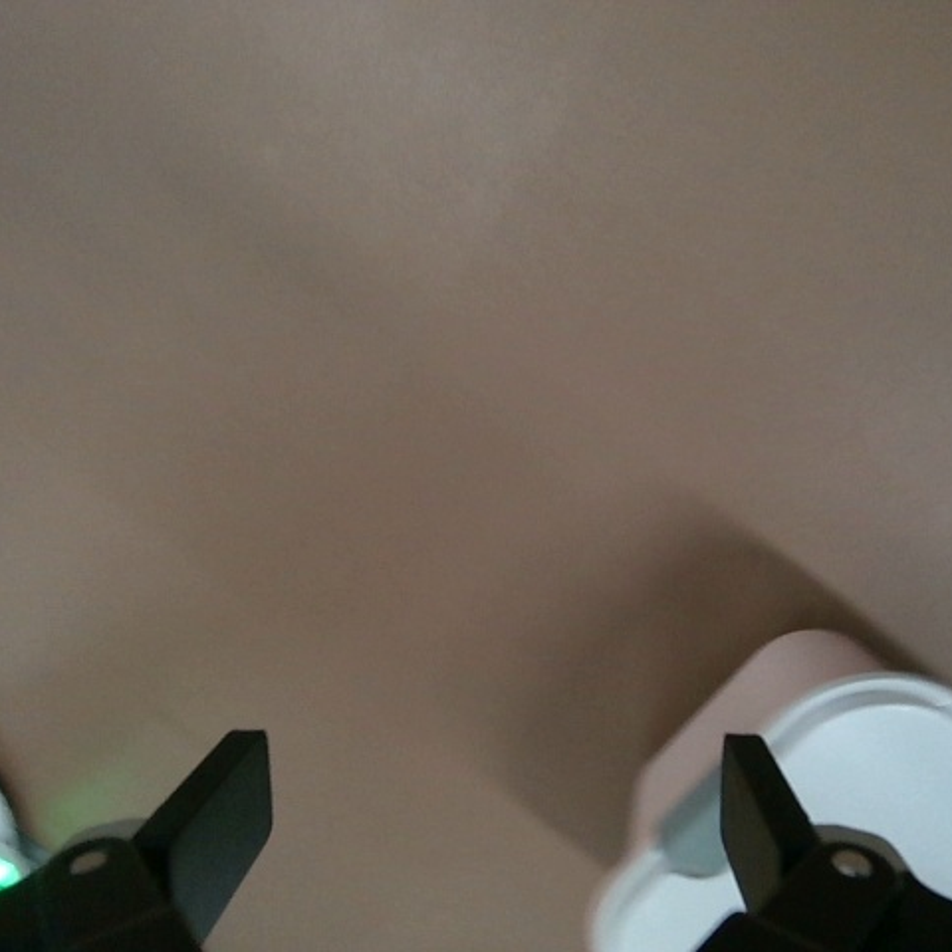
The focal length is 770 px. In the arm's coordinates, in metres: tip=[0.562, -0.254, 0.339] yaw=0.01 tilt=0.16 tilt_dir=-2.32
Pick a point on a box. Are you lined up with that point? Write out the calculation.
Box: pixel (893, 792)
Going straight down, the gripper lands at: (585, 473)
Error right in the picture: about 0.153 m
Error up in the picture: about -0.122 m
Picture right, in the arm's axes = (cos(yaw), sin(yaw)) = (cos(0.01), sin(0.01)) = (1.000, 0.010)
Picture up, in the arm's axes = (-sin(yaw), cos(yaw)) = (-0.010, 1.000)
Move = error right * picture right + error up * picture up = 0.153 * (1.000, 0.010) + (-0.122) * (-0.010, 1.000) = (0.154, -0.120) m
New position = tip + move = (0.562, -0.254) + (0.154, -0.120) = (0.716, -0.374) m
Length of the move = sqrt(0.154^2 + (-0.120)^2) = 0.195 m
Lined up (within 0.02 m)? 0.195 >= 0.02, so no
